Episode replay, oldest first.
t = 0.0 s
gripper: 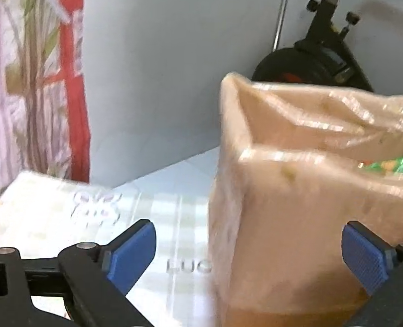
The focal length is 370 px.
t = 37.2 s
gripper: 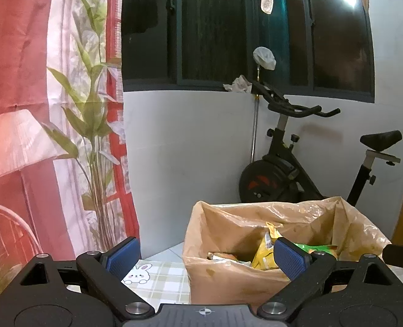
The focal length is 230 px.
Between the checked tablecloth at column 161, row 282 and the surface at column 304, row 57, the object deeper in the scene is the surface at column 304, row 57.
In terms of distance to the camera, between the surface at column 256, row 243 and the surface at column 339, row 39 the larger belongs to the surface at column 339, row 39.
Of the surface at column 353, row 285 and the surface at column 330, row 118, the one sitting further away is the surface at column 330, row 118.
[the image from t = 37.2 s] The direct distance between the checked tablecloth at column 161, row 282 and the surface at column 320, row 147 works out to 1345 mm.
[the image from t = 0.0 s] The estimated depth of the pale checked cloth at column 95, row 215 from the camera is 510 mm.
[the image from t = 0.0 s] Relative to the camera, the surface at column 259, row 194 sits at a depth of 227 mm.
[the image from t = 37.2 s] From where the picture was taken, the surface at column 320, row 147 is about 1416 mm away.
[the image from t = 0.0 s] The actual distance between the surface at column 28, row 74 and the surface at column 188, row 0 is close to 861 mm.
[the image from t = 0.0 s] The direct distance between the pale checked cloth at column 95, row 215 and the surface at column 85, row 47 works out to 733 mm.
